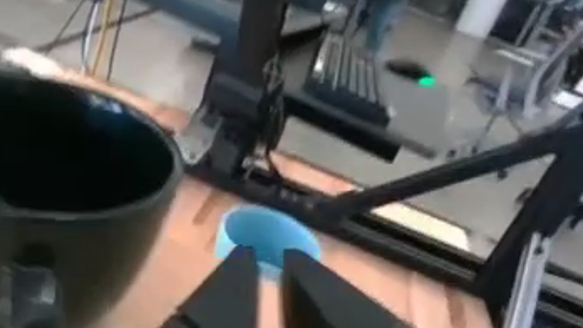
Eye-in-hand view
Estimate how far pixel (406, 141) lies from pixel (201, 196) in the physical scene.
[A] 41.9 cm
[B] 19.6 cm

[A] 41.9 cm

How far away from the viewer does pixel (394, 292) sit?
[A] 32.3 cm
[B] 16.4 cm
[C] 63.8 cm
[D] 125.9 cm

[C] 63.8 cm

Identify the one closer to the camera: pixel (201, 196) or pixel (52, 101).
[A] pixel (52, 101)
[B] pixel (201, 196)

[A] pixel (52, 101)

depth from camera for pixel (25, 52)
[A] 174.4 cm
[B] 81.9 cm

[B] 81.9 cm

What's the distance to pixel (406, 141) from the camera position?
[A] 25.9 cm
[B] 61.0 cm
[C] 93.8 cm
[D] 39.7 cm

[C] 93.8 cm

